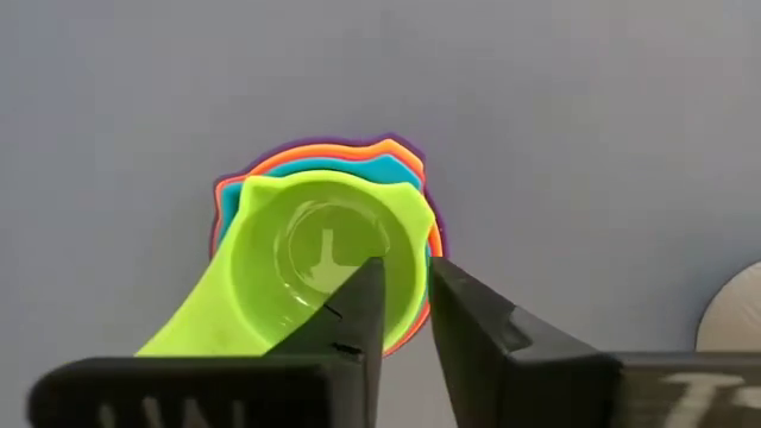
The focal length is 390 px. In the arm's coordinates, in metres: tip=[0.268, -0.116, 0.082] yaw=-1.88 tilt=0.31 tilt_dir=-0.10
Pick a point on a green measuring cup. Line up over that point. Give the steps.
Green measuring cup: pixel (321, 264)
Going straight down, the gripper lands at: (414, 275)
Error right in the picture ≈ -0.031 m
Error up in the picture ≈ -0.001 m
Picture right, in the arm's axes = (cos(yaw), sin(yaw)) = (cos(-1.88), sin(-1.88)) = (-0.304, -0.953)
Picture up, in the arm's axes = (-sin(yaw), cos(yaw)) = (0.953, -0.304)
Move = error right × picture right + error up × picture up = -0.031 × (-0.304, -0.953) + (-0.001) × (0.953, -0.304) = (0.008, 0.030) m
Goal = tip + move = (0.268, -0.116) + (0.008, 0.030) = (0.276, -0.086) m
Length of the move = √(0.008² + 0.030²) = 0.031 m
Lined up before moving (within 0.02 m)? 0.031 ≥ 0.02, so no
